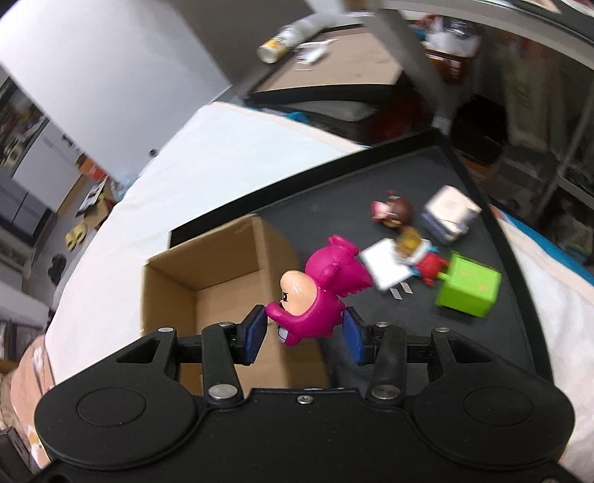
Between the spot at pixel (415, 84) and the spot at pixel (494, 313), what's the distance, in metres? Roughly is fine. 0.39
What's the depth to the white block near (449, 215), in metres? Roughly is fine. (Use can't see it if it's out of view.) 0.23
Do you have the green cube in sight? Yes
is the spot at pixel (119, 324) further away than 0.18 m from cam Yes
What's the distance from my viewpoint to the tray near (326, 185), in metres? Roughly is fine. (Use can't see it if it's out of view.) 0.34
